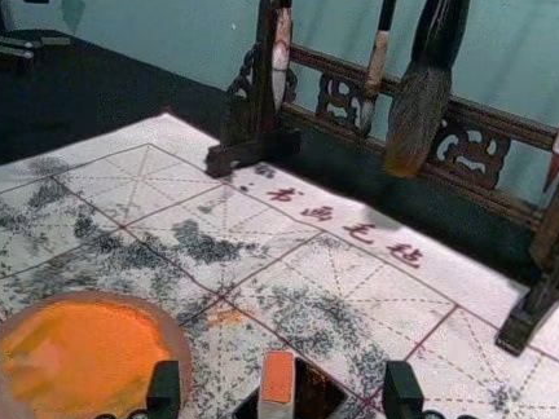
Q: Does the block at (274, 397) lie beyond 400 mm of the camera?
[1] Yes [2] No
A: 2
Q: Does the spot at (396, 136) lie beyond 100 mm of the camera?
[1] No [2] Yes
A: 2
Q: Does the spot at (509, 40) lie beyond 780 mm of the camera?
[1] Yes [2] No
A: 2
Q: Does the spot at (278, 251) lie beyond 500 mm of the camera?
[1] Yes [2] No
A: 2
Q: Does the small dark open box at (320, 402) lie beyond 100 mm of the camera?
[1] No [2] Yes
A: 2
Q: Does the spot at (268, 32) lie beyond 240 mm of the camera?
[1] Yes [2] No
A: 1
